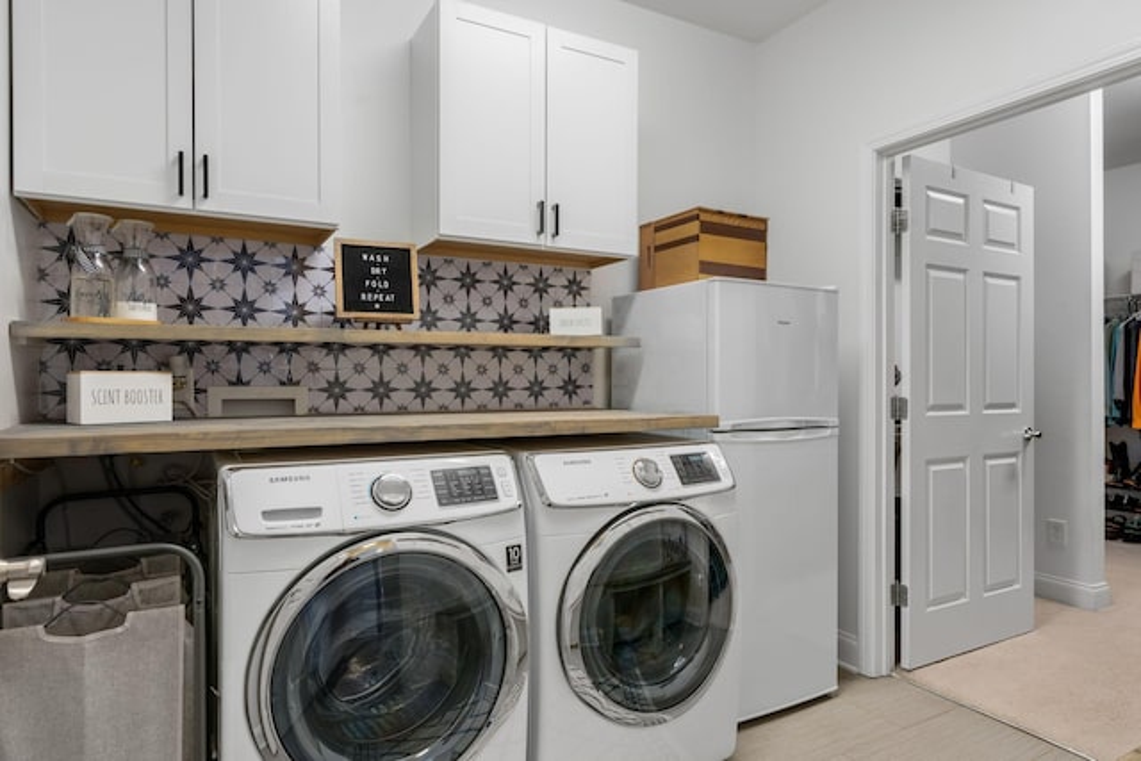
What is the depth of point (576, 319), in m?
2.596
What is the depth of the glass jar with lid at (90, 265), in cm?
187.7
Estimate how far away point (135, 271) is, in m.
1.923
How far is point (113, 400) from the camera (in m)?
1.782
